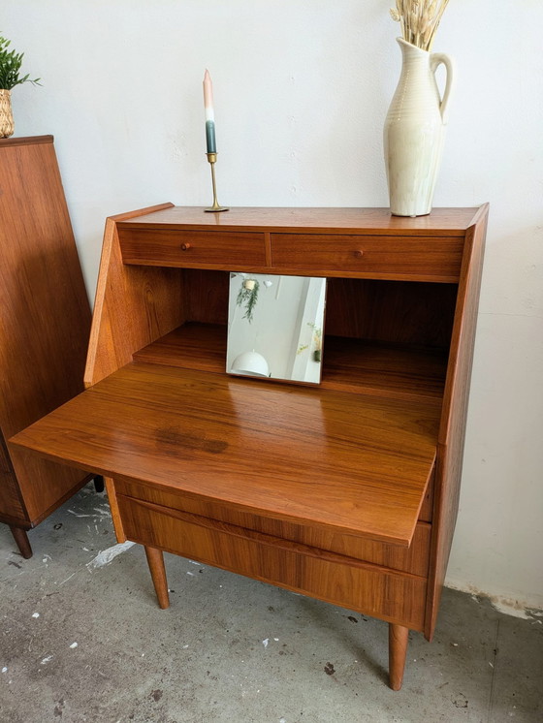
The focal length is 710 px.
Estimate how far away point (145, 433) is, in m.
1.43
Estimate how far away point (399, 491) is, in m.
1.22
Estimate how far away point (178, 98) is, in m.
1.77
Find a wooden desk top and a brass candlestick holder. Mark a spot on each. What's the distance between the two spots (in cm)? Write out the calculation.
Wooden desk top: at (252, 447), depth ~ 135.8 cm
Brass candlestick holder: at (215, 202), depth ~ 173.4 cm
Offset in the image plane ~ 56.1 cm
Depth offset = 173.4 - 135.8 = 37.6 cm
Straight-line distance = sqrt(offset in the image plane**2 + depth offset**2) = sqrt(56.1**2 + 37.6**2) = 67.5 cm
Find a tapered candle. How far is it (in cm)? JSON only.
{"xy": [209, 113], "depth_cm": 160.9}
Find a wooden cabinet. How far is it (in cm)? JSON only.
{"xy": [284, 441], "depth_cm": 137.0}
